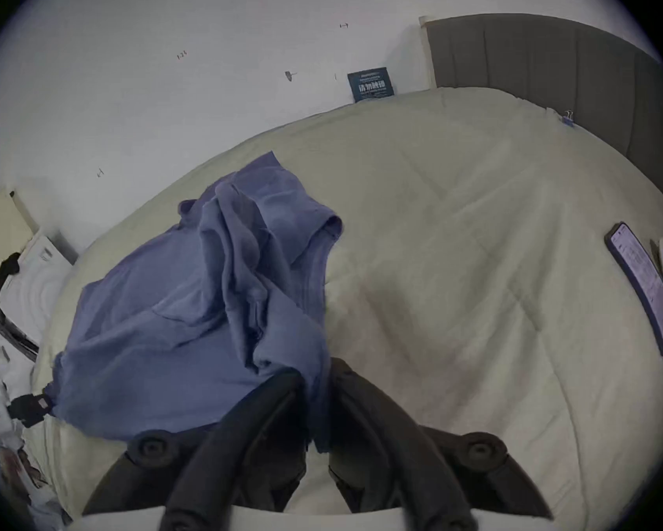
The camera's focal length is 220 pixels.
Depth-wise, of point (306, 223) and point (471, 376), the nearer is point (471, 376).
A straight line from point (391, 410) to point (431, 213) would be 19 cm long.
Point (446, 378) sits 11 cm from the camera.
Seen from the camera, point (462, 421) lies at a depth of 10 cm.
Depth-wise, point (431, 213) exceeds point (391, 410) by 14 cm.
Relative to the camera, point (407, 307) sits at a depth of 15 cm.
